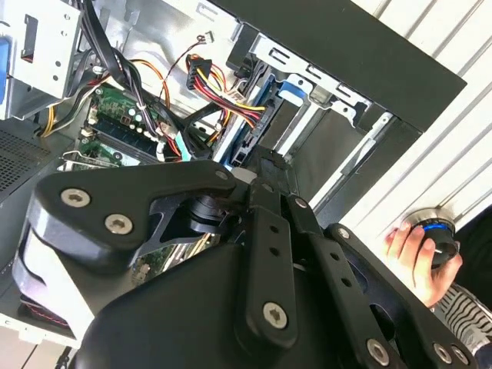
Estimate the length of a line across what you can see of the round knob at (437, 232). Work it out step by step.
True size ≈ 7.5 cm
Opposite edges: (423, 208), (452, 257)
Size in the image = √((452 - 423)² + (257 - 208)²) = 57 px
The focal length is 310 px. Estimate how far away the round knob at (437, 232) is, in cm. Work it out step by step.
Distance = focal length · true size / size in the image = 310 · 7.5 / 57 = 40.8 cm
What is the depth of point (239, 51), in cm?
17.7
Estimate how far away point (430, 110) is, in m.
0.184
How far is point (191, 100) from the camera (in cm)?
37.0
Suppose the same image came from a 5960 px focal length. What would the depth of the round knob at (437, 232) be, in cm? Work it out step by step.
Distance = focal length · true size / size in the image = 5960 · 7.5 / 57 = 784.2 cm
